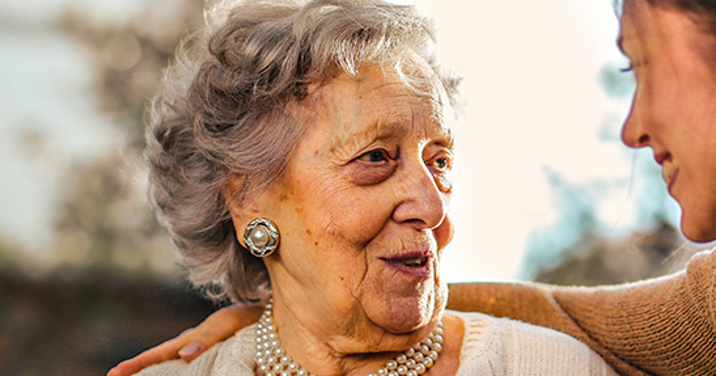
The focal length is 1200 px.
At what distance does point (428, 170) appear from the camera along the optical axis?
222 centimetres

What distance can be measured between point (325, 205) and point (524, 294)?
53cm

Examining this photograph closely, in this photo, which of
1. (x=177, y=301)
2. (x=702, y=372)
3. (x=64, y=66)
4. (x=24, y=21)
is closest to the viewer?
(x=702, y=372)

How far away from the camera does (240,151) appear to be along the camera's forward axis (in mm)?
2231

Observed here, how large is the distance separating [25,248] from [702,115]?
5.93 metres

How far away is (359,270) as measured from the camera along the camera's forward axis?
2.15m

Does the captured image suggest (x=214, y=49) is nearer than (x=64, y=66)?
Yes

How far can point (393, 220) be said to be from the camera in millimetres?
2154

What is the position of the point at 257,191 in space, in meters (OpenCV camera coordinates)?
(-0.19, 0.01, 2.26)

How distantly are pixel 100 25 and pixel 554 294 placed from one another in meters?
4.95

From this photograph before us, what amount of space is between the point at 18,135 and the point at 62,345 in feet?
4.73

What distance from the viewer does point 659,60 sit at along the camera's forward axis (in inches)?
66.4

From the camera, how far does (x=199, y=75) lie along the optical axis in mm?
2349

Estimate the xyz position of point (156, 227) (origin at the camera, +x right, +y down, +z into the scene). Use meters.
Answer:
(-1.10, 0.21, 6.61)

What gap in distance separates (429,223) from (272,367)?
0.42 metres

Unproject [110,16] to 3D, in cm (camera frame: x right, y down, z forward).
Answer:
(-142, -99, 692)

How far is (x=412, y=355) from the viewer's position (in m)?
2.23

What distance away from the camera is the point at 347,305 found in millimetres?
2165

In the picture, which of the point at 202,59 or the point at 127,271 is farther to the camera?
the point at 127,271

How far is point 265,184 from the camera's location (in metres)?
2.23

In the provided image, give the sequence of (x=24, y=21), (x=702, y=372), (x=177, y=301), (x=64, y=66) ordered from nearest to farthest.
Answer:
(x=702, y=372), (x=177, y=301), (x=64, y=66), (x=24, y=21)

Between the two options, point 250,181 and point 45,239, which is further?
point 45,239

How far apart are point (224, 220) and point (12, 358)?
424 centimetres
